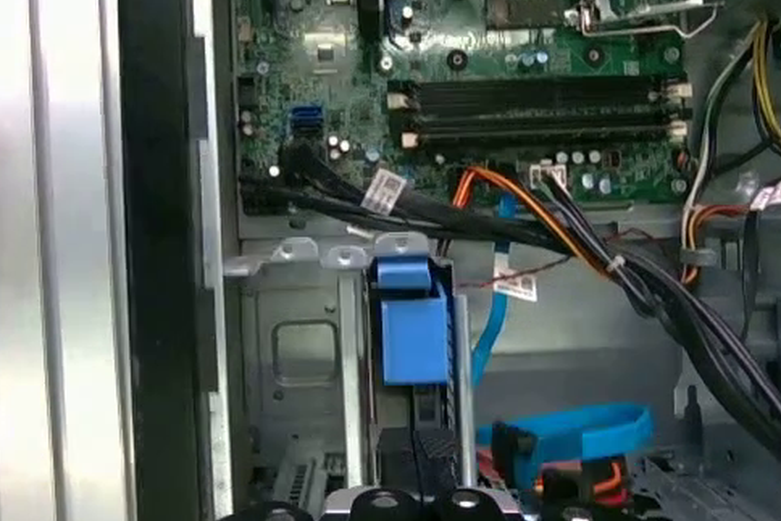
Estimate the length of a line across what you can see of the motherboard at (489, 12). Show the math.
Actual size ≈ 22.0 cm
Endpoints: (236, 12), (649, 12)
Size in pixels = 649 − 236 = 413 px
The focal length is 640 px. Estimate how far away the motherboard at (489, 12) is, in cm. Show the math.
Depth = focal length × actual size / size in pixels = 640 × 22.0 / 413 = 34.1 cm
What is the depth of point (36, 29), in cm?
36.5
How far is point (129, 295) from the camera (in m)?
0.188
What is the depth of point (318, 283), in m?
0.360
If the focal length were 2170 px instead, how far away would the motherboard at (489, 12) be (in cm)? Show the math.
Depth = focal length × actual size / size in pixels = 2170 × 22.0 / 413 = 115.6 cm
